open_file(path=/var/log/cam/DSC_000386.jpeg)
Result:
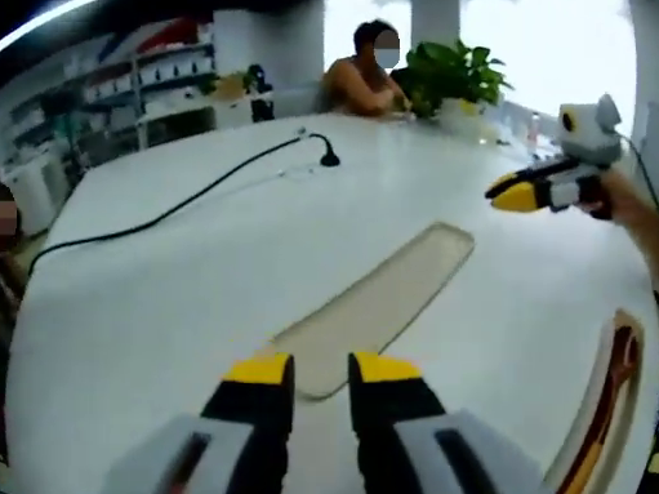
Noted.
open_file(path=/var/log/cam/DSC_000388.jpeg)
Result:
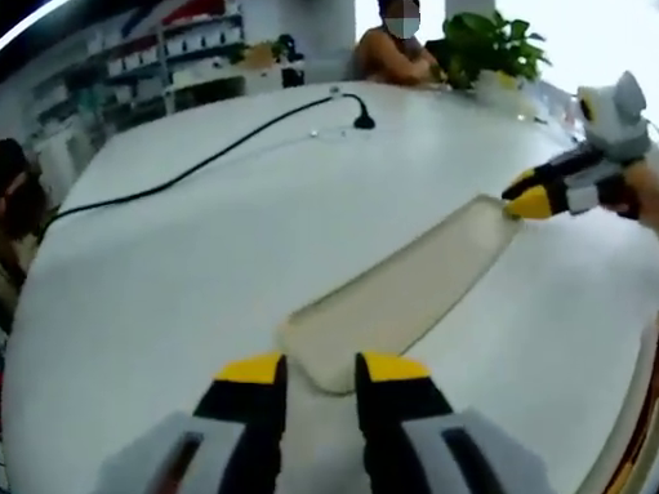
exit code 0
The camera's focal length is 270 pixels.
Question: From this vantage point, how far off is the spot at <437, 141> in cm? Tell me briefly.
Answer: Estimated at 38 cm.

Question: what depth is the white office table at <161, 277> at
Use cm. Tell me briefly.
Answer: Around 17 cm.

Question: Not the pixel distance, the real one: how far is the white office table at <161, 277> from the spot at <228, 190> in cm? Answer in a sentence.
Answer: The distance is about 13 cm.

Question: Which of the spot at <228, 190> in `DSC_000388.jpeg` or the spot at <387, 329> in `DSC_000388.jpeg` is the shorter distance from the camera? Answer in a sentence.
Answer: Pretty sure it's the spot at <387, 329> in `DSC_000388.jpeg`.

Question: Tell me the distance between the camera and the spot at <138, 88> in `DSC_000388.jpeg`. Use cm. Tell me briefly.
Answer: Close to 287 cm.

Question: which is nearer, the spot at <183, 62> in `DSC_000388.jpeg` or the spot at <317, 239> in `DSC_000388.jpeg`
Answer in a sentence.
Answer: The spot at <317, 239> in `DSC_000388.jpeg` is closer.

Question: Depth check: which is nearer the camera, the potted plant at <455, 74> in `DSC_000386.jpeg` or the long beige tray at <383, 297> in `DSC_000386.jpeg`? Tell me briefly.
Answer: The long beige tray.

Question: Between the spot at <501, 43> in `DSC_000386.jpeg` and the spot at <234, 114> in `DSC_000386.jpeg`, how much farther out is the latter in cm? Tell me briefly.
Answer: Something like 81 cm.

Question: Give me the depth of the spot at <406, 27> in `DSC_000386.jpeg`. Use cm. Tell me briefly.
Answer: 216 cm from the camera.

